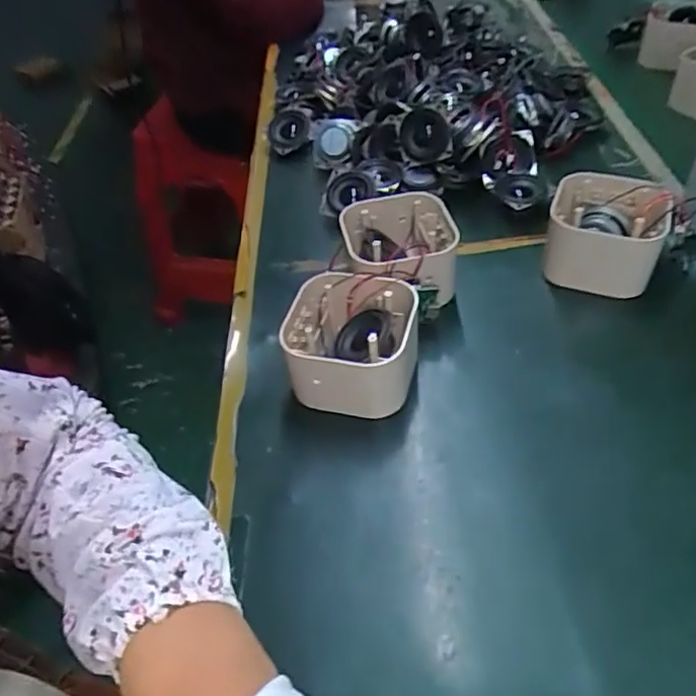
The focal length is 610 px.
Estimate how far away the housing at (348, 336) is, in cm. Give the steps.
Endpoints: (348, 272), (348, 416)
Real span ≈ 10.6 cm
Span in the image = 416 - 272 = 144 px
Distance from the camera = focal length × real span / span in the image = 610 × 10.6 / 144 = 44.9 cm
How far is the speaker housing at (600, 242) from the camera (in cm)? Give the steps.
Endpoints: (549, 207), (671, 232)
Real span ≈ 10.3 cm
Span in the image = √((671 - 549)² + (232 - 207)²) = 125 px
Distance from the camera = focal length × real span / span in the image = 610 × 10.3 / 125 = 50.3 cm
